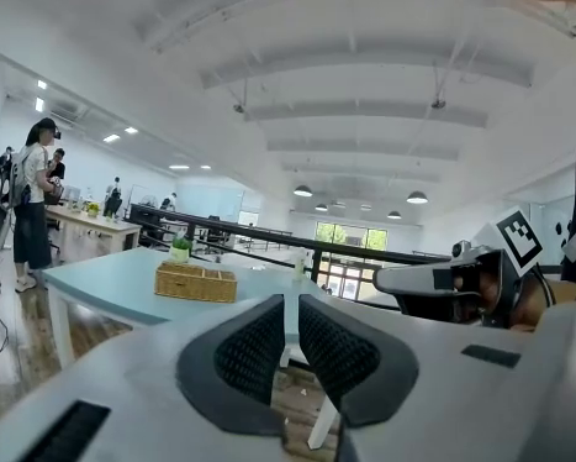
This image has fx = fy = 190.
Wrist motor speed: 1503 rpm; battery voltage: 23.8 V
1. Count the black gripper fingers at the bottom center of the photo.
There are two black gripper fingers.
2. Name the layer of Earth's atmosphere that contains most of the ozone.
The stratosphere.
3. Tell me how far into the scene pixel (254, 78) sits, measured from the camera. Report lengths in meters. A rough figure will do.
2.7 m
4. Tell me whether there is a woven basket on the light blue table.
Yes, there is a woven basket on the table.
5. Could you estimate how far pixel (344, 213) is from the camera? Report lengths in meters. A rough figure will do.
5.9 m
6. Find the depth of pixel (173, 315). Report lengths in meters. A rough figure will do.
0.5 m
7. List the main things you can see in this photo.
I can see a gripper, a table, a wicker basket, a small green plant, a dark railing, hanging lamps, some people and a black-and-white square marker.
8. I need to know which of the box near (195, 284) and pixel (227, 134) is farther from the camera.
pixel (227, 134)
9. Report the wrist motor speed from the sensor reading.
The wrist motor speed is 1503 rpm.
